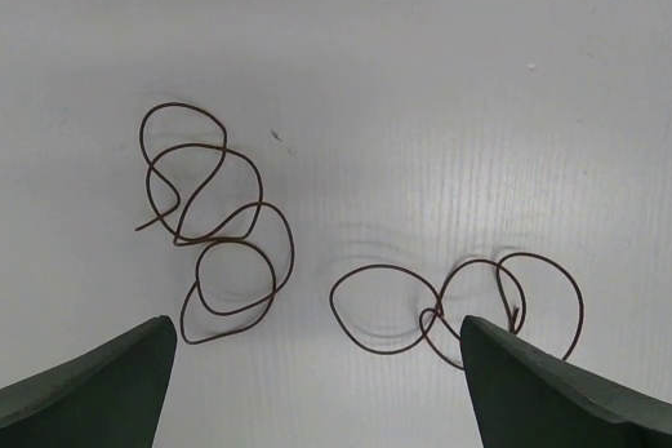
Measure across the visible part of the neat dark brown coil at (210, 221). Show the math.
True size ≈ 13.2 cm
Edge pixels: (160, 104), (255, 326)
Size in pixels = √((255 - 160)² + (326 - 104)²) = 241 px
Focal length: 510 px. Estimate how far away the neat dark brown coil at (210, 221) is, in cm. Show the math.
Distance = focal length × true size / size in pixels = 510 × 13.2 / 241 = 27.9 cm
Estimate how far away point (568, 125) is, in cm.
25.4
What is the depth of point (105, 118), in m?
0.272
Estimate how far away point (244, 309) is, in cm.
28.7
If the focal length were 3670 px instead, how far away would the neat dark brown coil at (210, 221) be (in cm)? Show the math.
Distance = focal length × true size / size in pixels = 3670 × 13.2 / 241 = 201.0 cm
